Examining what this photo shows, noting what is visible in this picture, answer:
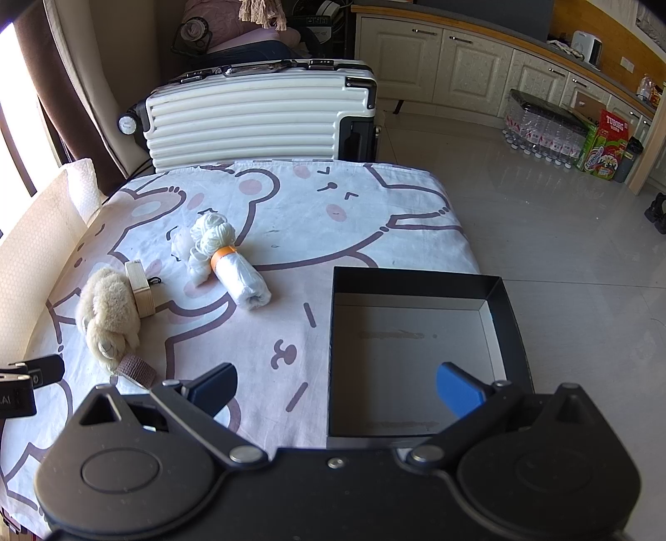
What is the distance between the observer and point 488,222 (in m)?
0.782

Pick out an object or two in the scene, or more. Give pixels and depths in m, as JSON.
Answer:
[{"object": "empty box", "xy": [506, 304], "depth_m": 0.310}]

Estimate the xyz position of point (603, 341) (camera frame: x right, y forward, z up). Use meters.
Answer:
(0.655, 0.550, -0.131)

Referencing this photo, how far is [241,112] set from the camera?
0.499 metres

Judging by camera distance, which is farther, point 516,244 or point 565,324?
point 516,244

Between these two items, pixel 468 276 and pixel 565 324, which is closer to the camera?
pixel 468 276

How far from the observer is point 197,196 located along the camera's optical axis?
52.0 cm

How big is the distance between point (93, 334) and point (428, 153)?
3.618 feet

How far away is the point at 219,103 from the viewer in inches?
18.84

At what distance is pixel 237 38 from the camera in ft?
1.873

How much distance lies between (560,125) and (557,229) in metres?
0.605

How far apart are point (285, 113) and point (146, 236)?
336 mm

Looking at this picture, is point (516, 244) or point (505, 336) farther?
point (516, 244)

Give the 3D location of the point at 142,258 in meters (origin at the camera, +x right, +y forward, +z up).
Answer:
(-0.313, 0.421, 0.048)

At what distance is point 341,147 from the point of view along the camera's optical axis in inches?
22.63

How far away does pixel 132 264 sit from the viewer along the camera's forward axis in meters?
0.355

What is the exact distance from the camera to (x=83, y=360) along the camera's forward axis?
31.2cm

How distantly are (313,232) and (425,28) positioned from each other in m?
1.171
